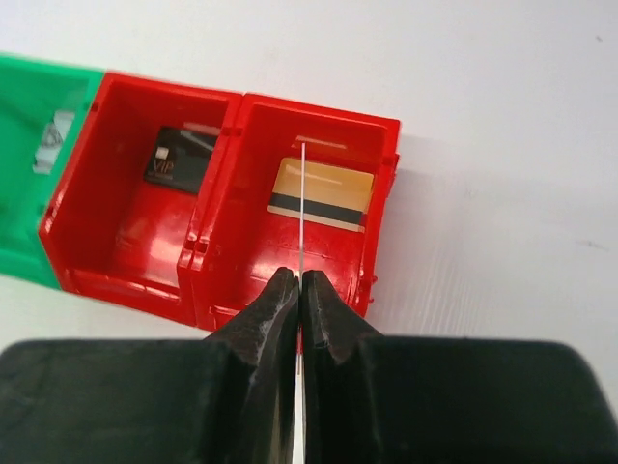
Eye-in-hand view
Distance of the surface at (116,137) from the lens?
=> It's about 31.7 centimeters away.
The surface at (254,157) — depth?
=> It's roughly 30.2 centimeters from the lens.
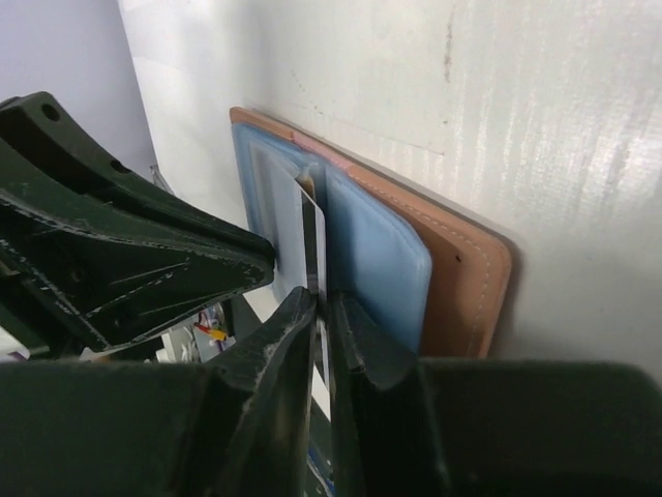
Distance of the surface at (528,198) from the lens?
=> It's about 7.9 centimeters away.
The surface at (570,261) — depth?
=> It's roughly 7.5 centimeters from the lens.
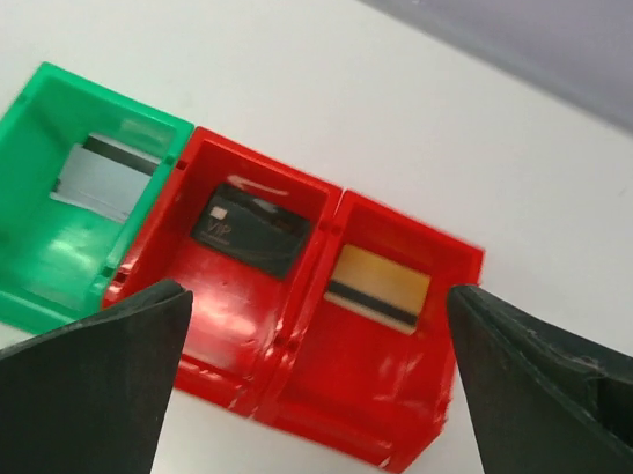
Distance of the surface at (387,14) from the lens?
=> It's about 50.3 centimeters away.
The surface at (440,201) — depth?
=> It's roughly 44.5 centimeters from the lens.
